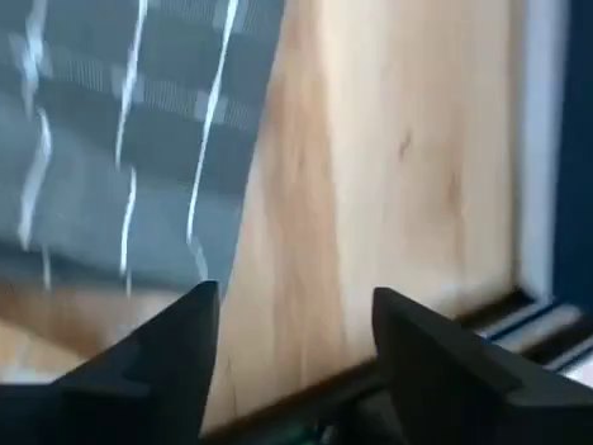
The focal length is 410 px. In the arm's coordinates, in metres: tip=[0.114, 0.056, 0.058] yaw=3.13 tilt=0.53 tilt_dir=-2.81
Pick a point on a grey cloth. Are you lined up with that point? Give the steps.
Grey cloth: at (43, 105)
Where the gripper would land: (212, 250)
Offset right in the image ≈ -0.056 m
Offset up in the image ≈ 0.053 m
Image right, in the arm's axes = (cos(yaw), sin(yaw)) = (cos(3.13), sin(3.13)) = (-1.000, 0.012)
Image up, in the arm's axes = (-sin(yaw), cos(yaw)) = (-0.012, -1.000)
Move = offset right × image right + offset up × image up = -0.056 × (-1.000, 0.012) + 0.053 × (-0.012, -1.000) = (0.055, -0.054) m
New position = tip + move = (0.114, 0.056) + (0.055, -0.054) = (0.169, 0.002) m
Distance to move = √(0.055² + (-0.054)²) = 0.077 m
Lined up (within 0.02 m)? 0.077 ≥ 0.02, so no
